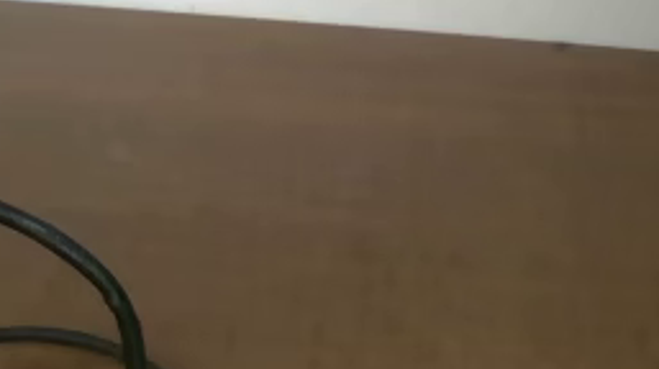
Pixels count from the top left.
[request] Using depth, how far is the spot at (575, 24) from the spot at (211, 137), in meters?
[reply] 0.295 meters
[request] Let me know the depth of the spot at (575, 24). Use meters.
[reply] 0.606 meters
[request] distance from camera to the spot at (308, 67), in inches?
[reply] 22.0 inches
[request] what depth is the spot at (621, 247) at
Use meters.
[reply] 0.410 meters
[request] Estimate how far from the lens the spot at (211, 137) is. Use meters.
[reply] 0.482 meters
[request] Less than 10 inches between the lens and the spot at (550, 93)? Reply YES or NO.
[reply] NO
